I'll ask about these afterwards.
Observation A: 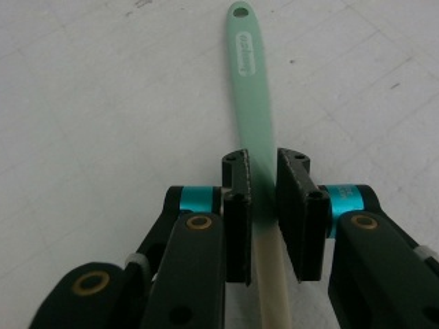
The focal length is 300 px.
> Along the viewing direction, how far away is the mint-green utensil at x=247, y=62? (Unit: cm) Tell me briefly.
It's roughly 12.6 cm from the lens.
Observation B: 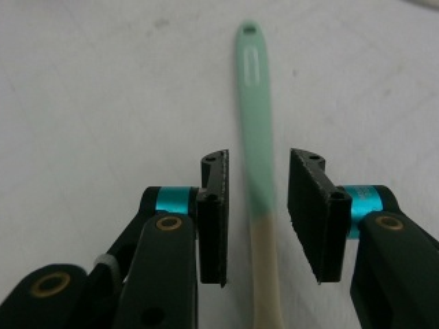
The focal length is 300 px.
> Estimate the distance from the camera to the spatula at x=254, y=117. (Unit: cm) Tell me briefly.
Roughly 13.8 cm.
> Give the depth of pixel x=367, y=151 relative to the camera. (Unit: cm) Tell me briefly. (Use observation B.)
Roughly 12.6 cm from the viewpoint.
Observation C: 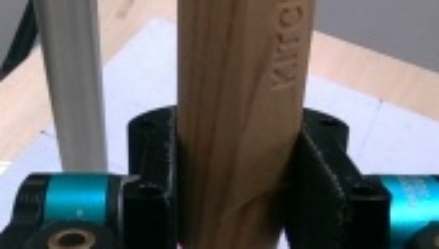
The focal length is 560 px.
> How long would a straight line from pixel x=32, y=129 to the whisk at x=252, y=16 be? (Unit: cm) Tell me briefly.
About 45.6 cm apart.
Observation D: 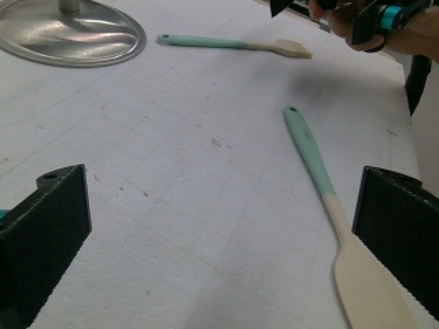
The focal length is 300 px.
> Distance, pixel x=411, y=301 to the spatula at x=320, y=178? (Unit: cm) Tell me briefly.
~9.0 cm
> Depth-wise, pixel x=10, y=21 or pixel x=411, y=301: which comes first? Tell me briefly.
Pixel x=411, y=301 is nearer the lens.
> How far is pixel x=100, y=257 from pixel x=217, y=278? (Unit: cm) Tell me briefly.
6.0 cm or so.
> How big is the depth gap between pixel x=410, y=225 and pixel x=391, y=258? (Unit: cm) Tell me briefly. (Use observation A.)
Estimated 4.8 cm.
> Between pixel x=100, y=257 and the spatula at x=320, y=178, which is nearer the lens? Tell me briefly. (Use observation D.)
Pixel x=100, y=257 is closest.
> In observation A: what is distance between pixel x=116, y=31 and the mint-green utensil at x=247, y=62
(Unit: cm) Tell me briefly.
Close to 7.0 cm.
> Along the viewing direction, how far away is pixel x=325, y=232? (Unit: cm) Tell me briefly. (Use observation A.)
6.9 cm from the camera.
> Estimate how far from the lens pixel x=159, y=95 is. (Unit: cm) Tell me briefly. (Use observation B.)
Roughly 15.1 cm from the viewpoint.
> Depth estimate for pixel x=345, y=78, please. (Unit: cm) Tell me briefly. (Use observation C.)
Somewhere near 59.2 cm.
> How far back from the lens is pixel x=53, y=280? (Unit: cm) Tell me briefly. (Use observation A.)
About 10.6 cm from the camera.
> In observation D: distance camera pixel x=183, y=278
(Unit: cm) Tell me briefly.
The camera is 14.8 cm from pixel x=183, y=278.
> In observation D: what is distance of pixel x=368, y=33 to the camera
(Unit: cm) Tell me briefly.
I'd say 23.8 cm.
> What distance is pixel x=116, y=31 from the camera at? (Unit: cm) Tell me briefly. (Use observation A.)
Somewhere near 14.7 cm.
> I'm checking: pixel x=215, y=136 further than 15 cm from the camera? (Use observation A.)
nope
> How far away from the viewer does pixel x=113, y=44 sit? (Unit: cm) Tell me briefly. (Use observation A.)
Approximately 14.4 cm.
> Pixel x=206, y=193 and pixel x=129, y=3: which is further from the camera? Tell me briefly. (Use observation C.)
Farther: pixel x=129, y=3
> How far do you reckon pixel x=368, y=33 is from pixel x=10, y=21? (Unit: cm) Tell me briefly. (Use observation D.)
That's roughly 30.6 cm.
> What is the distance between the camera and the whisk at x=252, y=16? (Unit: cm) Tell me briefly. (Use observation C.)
8.5 cm, roughly.
